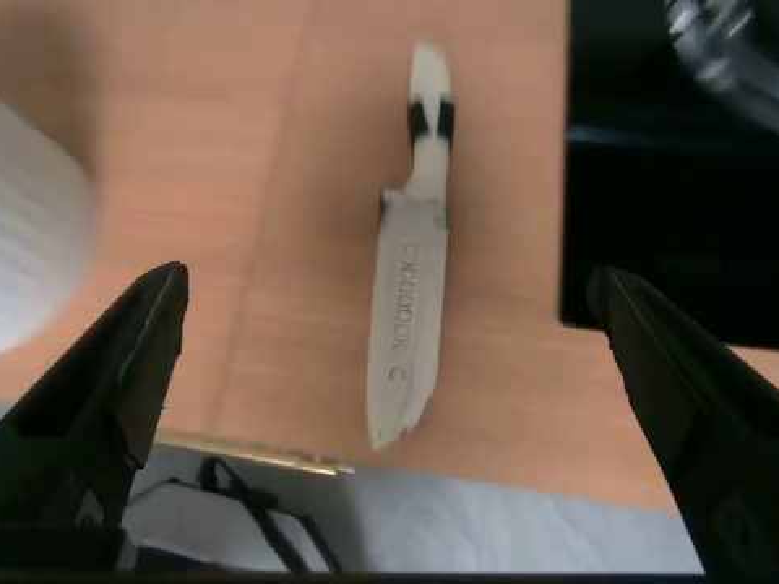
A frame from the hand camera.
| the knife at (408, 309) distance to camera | 31.0 cm |
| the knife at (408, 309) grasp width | 4.4 cm |
